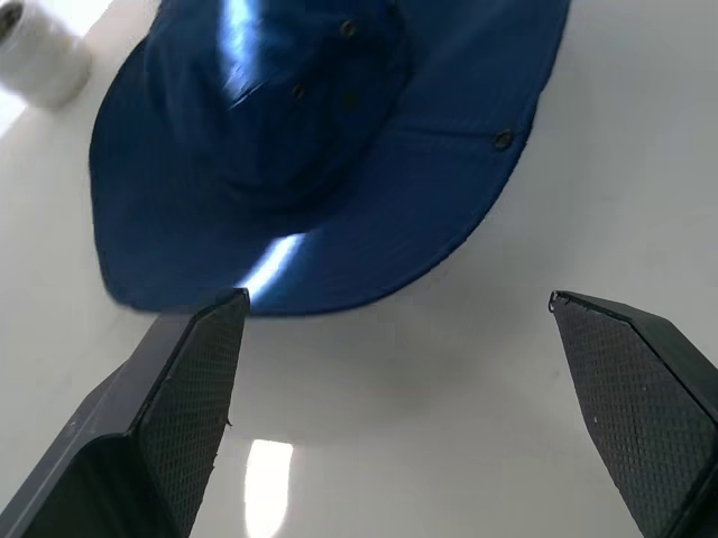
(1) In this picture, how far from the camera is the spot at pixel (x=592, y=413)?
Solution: Seen from the camera, the spot at pixel (x=592, y=413) lies at a depth of 86 mm.
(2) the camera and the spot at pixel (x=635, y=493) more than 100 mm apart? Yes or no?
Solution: no
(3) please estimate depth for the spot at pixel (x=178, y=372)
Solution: Seen from the camera, the spot at pixel (x=178, y=372) lies at a depth of 66 mm.
